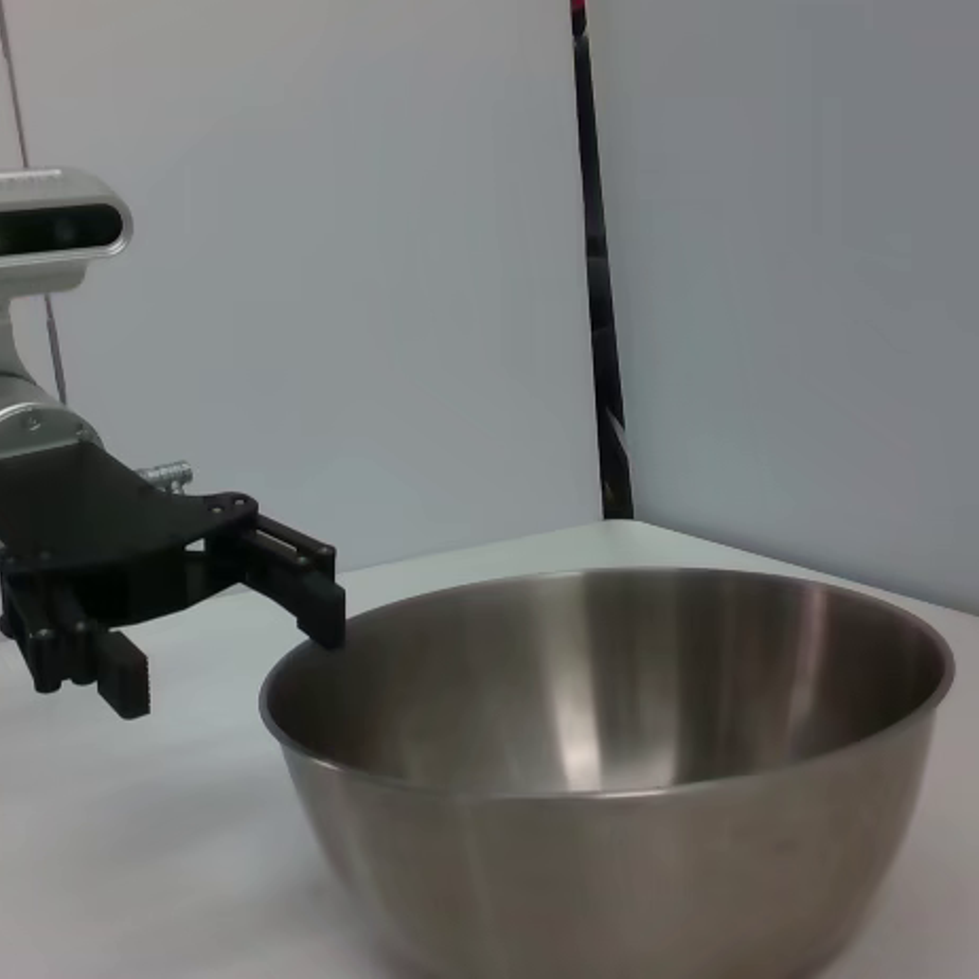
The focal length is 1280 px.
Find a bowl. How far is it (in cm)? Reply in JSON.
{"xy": [611, 772], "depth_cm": 50.3}
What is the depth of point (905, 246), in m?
0.72
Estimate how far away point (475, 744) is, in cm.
51.1
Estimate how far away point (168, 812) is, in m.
0.57
